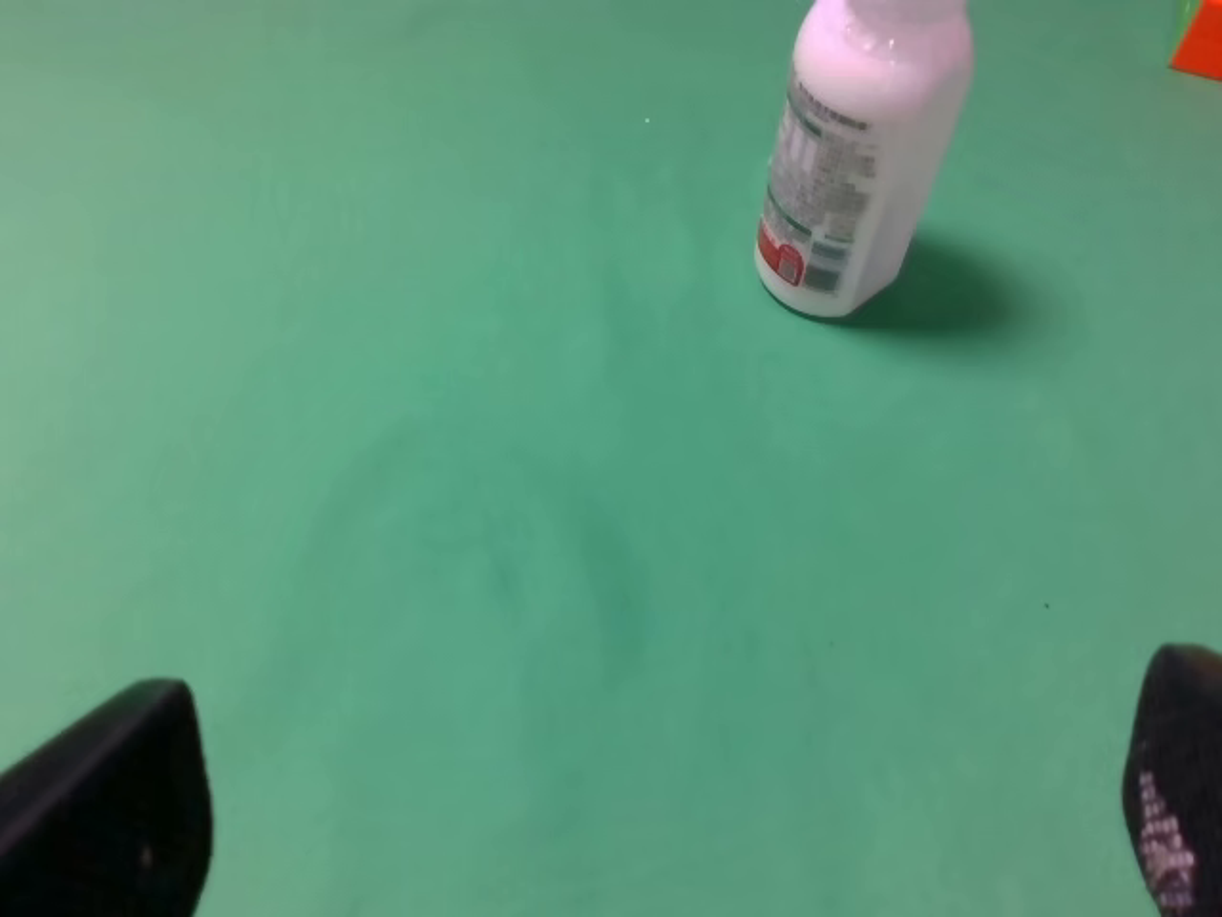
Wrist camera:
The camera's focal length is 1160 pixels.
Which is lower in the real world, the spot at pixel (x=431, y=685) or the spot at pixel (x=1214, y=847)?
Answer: spot at pixel (x=431, y=685)
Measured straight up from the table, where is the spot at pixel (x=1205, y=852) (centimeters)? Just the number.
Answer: 25.2
